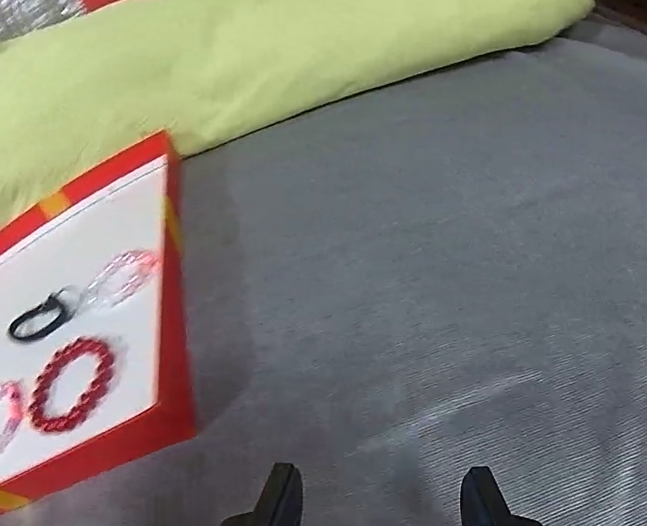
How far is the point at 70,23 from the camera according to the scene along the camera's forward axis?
1.260ft

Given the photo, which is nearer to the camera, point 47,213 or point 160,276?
point 160,276

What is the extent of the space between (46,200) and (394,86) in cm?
31.4

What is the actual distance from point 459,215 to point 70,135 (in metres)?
0.33

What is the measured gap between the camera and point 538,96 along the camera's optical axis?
32.1cm

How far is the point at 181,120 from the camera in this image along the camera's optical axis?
0.38 m

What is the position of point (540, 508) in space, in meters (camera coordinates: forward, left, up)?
(0.137, -0.075, -0.084)

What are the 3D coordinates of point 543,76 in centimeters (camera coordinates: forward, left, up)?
(34.2, -17.3, 16.3)

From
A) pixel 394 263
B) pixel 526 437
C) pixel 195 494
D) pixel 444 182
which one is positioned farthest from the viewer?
pixel 444 182

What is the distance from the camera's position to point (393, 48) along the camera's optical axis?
13.92 inches

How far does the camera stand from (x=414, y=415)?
0.18 meters

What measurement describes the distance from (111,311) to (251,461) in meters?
0.14

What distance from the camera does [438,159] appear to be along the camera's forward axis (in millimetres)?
290

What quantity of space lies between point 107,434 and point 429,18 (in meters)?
0.36

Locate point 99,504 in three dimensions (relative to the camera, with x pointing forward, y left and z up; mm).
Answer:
(189, 113, -110)

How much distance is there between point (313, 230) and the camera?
27.2cm

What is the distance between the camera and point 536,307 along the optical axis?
0.20m

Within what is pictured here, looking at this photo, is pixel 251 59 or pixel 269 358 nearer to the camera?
pixel 269 358

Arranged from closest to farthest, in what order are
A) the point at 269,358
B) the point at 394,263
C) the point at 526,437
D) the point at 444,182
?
1. the point at 526,437
2. the point at 269,358
3. the point at 394,263
4. the point at 444,182

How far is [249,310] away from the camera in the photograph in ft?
0.80

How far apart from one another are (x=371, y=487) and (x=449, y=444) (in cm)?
3.4

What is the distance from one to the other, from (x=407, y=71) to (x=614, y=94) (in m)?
0.17

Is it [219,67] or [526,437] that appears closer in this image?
[526,437]
